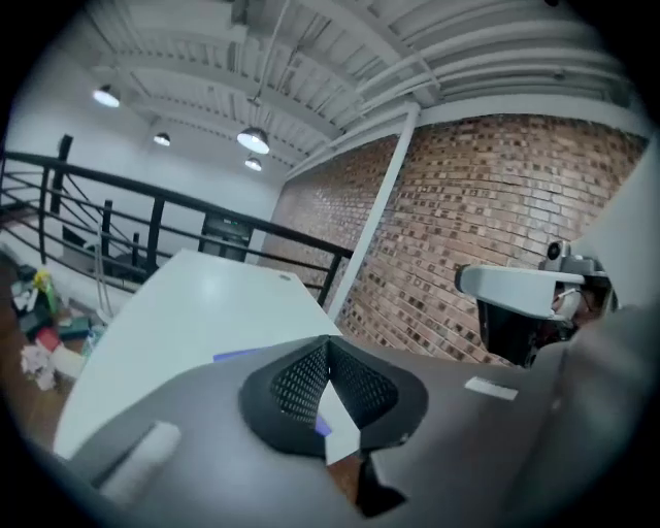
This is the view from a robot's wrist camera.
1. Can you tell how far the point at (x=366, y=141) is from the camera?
Estimated at 179.8 centimeters.
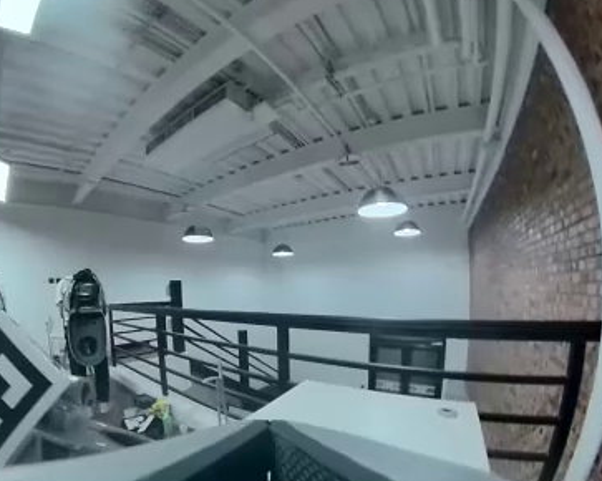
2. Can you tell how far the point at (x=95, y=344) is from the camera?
Estimated at 150.4 centimeters.
